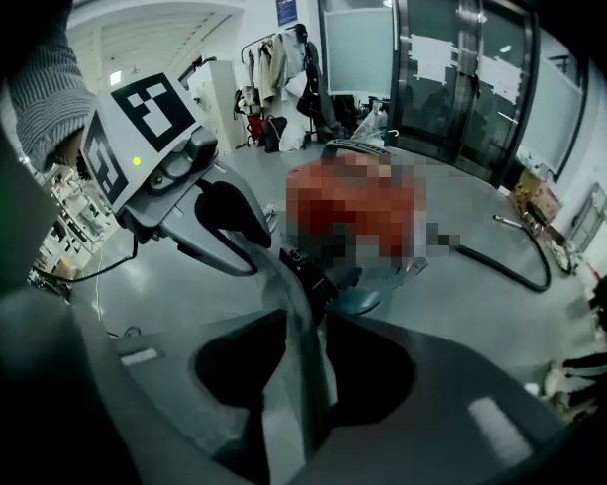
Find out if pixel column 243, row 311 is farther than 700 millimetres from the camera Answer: no
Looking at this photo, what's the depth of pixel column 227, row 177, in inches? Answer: 5.8 inches
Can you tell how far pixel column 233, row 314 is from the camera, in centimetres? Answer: 48.3 centimetres
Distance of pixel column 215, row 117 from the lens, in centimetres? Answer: 189.4 centimetres
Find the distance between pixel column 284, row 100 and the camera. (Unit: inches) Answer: 53.9 inches
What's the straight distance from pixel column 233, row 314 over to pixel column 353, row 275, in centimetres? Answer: 49.1 centimetres
